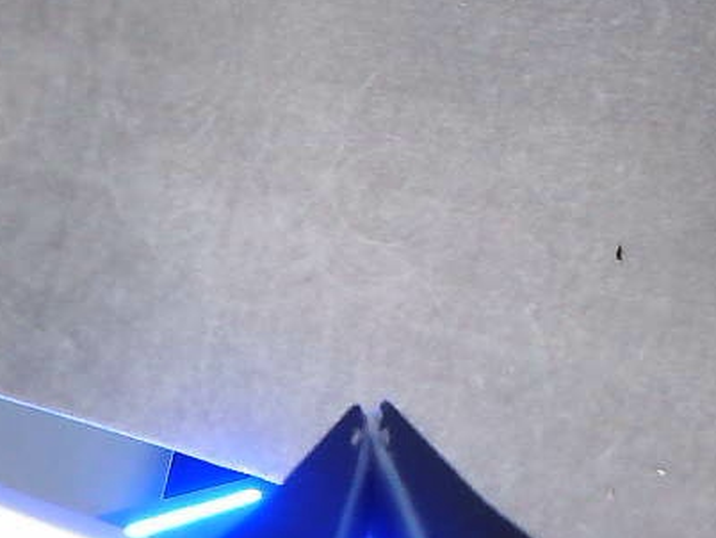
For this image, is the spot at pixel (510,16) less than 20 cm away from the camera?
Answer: no
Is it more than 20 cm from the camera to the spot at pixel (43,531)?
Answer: yes
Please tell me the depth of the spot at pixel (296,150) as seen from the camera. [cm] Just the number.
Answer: 36.1
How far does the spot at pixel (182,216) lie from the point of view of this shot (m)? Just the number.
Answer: 0.376
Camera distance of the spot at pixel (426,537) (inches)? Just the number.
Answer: 3.5
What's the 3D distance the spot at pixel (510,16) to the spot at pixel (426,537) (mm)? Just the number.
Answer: 287
